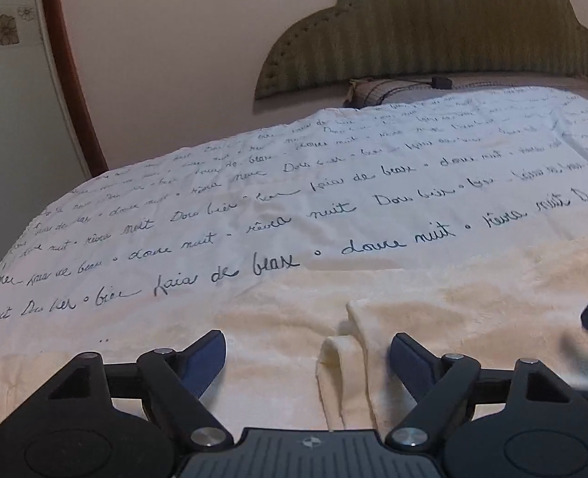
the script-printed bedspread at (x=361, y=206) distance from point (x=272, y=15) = 1.253 m
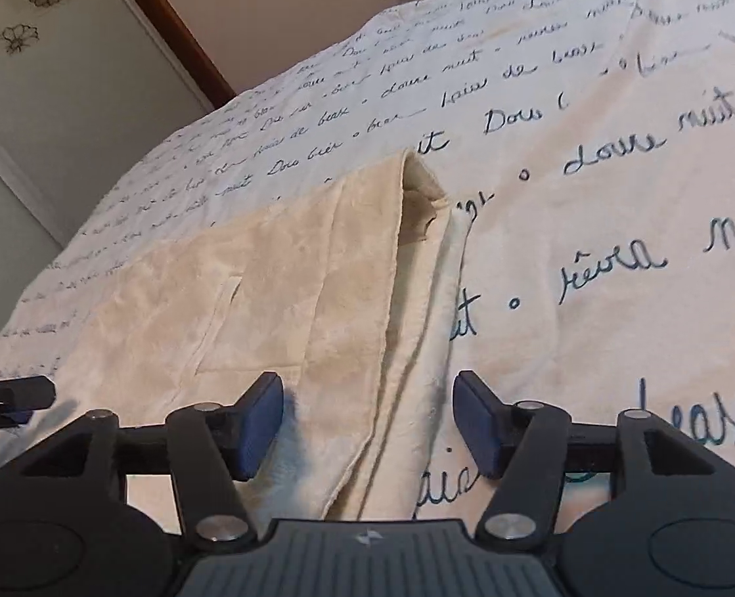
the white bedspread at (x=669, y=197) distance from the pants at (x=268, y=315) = 0.160 m
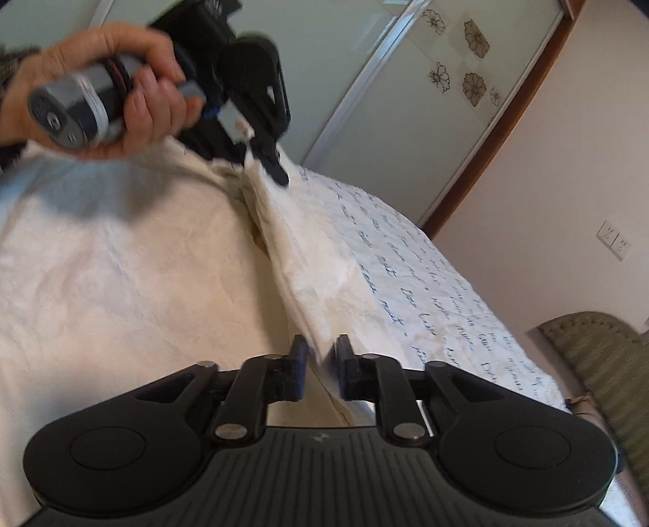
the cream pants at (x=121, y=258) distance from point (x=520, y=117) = 1.807 m
